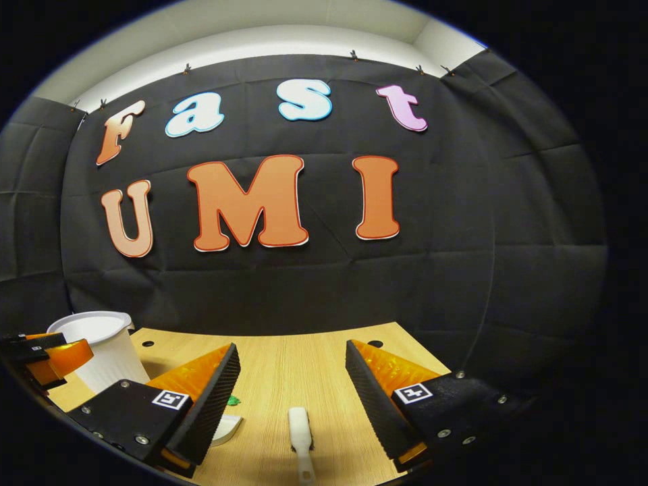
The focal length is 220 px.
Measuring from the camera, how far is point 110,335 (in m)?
0.190

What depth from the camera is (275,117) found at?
55.5 cm

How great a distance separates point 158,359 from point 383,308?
30.59 inches

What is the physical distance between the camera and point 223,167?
536 mm

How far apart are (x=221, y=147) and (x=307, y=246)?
0.430 m

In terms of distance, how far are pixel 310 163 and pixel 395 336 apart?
67.9 centimetres

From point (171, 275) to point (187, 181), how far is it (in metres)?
0.344

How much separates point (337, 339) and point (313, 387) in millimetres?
254

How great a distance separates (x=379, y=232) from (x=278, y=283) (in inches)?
14.07

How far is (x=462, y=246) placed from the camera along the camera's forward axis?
2.344ft

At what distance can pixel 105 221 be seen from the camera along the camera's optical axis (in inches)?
18.06

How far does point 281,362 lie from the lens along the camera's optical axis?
511 mm

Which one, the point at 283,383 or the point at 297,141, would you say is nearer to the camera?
the point at 283,383

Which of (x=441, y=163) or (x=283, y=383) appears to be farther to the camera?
(x=441, y=163)

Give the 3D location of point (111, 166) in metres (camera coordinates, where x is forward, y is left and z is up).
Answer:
(0.430, 0.728, 0.329)

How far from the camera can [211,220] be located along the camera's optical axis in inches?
21.77

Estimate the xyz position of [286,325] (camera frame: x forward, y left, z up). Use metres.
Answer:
(0.663, 0.116, -0.310)

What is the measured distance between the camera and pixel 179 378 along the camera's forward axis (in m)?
0.073

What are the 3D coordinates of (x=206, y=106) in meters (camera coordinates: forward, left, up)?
(0.498, 0.357, 0.526)

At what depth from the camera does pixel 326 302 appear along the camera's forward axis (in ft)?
2.209
